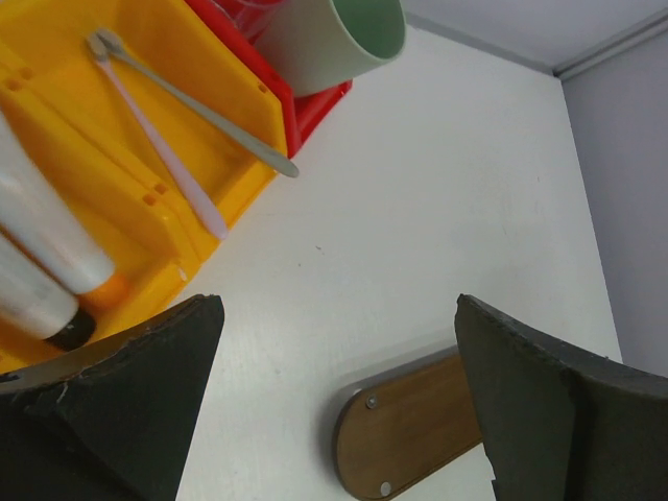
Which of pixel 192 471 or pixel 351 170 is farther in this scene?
pixel 351 170

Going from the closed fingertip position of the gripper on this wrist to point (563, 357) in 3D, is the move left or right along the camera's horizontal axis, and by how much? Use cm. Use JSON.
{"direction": "right", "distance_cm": 4.8}

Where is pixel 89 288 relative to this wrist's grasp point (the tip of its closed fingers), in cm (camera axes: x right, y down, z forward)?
(-15.3, 0.3, 10.4)

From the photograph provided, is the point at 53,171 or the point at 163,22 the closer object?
the point at 53,171

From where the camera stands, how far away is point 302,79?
1.119 feet

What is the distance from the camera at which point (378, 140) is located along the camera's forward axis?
47.0cm

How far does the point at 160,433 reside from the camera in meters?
0.103

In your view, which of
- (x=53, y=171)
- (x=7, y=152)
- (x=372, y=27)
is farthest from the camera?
(x=372, y=27)

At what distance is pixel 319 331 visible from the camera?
0.382 metres

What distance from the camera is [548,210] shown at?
0.669 metres

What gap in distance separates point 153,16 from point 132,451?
0.993 feet

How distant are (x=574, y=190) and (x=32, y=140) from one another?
0.792m

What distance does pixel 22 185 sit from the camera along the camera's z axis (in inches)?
8.70

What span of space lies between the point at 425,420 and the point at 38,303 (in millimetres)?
340

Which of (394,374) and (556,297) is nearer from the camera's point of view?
(394,374)

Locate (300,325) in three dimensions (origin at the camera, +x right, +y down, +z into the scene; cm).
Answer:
(-3.1, 6.4, 37.2)

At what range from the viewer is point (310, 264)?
0.389 metres

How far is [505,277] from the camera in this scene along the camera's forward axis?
56.8cm

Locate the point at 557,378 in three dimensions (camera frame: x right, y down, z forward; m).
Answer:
(0.043, 0.024, 0.078)

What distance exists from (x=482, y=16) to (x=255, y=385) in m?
0.609

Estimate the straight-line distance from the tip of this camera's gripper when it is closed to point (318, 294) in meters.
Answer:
0.241

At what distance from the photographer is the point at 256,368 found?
0.342 metres

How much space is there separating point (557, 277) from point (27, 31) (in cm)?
69.8

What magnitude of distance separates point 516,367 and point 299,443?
298 millimetres

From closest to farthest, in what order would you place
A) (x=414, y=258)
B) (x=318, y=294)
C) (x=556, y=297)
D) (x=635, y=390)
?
(x=635, y=390) < (x=318, y=294) < (x=414, y=258) < (x=556, y=297)

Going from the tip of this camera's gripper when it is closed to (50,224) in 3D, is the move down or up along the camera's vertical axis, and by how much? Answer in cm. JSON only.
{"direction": "up", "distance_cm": 3.5}

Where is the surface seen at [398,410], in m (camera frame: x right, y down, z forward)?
(0.060, 0.148, 0.386)
